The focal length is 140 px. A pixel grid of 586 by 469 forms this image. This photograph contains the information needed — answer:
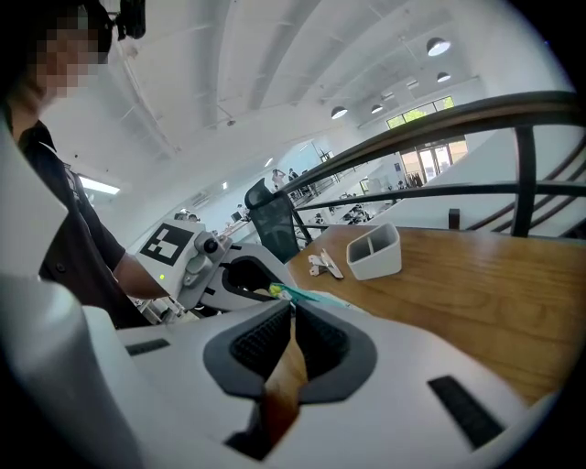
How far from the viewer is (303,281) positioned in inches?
16.62

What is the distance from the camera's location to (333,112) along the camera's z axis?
3.120m

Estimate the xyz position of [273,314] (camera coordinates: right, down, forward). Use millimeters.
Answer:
(-13, 56, 84)

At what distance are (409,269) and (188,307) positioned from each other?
398mm

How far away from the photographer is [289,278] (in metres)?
0.146

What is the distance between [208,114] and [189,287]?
13.939 feet

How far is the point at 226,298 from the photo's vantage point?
128 millimetres

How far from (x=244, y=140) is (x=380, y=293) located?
15.313 ft

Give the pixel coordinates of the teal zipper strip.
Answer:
[308, 296]

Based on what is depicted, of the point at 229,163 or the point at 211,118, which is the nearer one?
the point at 211,118

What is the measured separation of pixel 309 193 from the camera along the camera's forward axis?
5.225m

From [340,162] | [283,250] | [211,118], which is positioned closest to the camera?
[340,162]

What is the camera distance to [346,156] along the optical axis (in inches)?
20.10

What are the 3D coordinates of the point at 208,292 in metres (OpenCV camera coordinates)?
(-0.096, 0.070, 0.134)

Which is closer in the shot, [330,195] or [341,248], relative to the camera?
[341,248]

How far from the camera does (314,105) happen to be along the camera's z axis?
401.1 cm

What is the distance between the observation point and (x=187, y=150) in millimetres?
2900

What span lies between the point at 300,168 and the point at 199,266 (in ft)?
18.320
